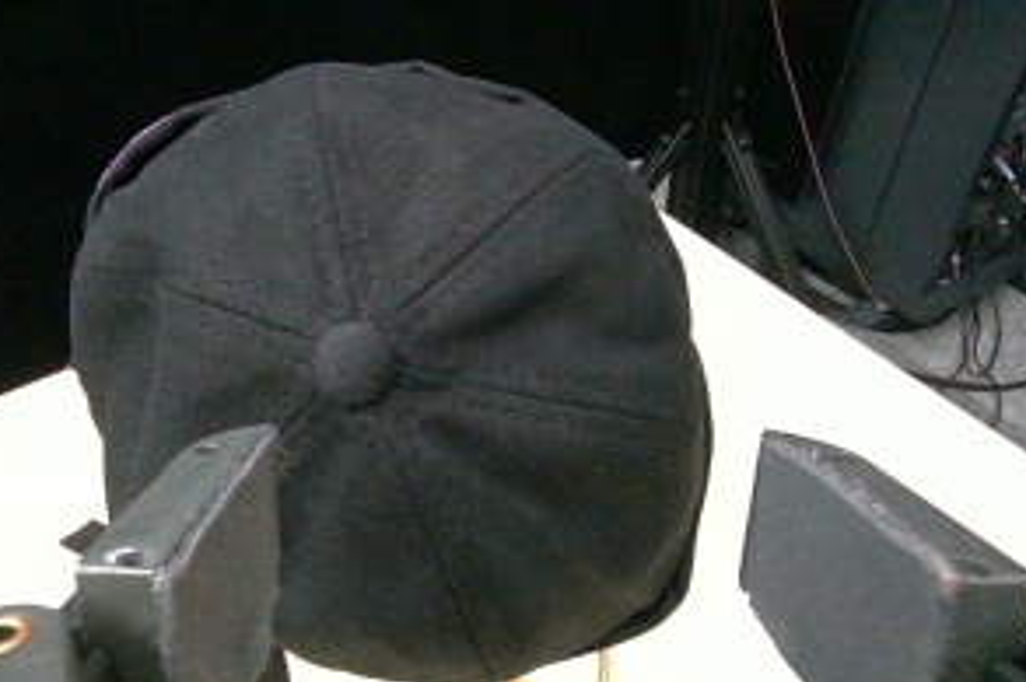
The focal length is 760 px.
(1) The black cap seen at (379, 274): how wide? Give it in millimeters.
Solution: I'd put it at 154 millimeters.
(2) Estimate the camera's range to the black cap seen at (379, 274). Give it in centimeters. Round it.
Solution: I'd say 15 centimeters.
